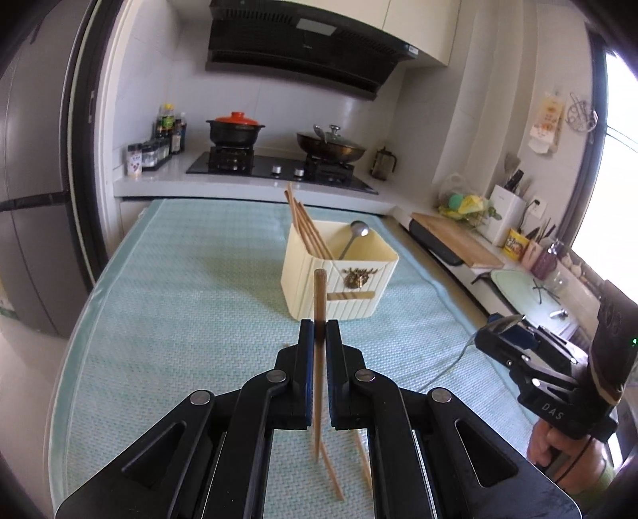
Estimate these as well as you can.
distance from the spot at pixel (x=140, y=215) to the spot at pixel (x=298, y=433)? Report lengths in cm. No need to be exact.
65
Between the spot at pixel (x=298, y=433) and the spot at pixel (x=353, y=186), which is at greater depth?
spot at pixel (x=353, y=186)
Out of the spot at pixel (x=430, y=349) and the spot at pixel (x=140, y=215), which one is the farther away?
spot at pixel (x=140, y=215)
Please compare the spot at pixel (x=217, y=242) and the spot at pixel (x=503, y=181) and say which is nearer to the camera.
spot at pixel (x=217, y=242)
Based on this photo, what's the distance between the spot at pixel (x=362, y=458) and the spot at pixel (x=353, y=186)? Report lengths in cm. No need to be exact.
92
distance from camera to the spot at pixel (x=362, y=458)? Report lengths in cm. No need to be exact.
22
